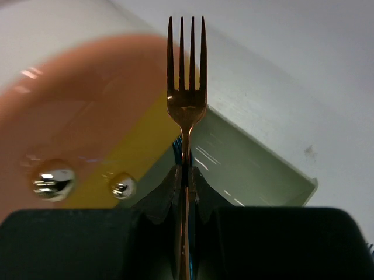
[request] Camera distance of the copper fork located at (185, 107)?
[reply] ~0.134 m
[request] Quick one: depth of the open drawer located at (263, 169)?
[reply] ~0.287 m
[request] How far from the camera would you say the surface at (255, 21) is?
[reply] ~0.341 m
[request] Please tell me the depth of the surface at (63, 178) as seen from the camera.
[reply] ~0.127 m
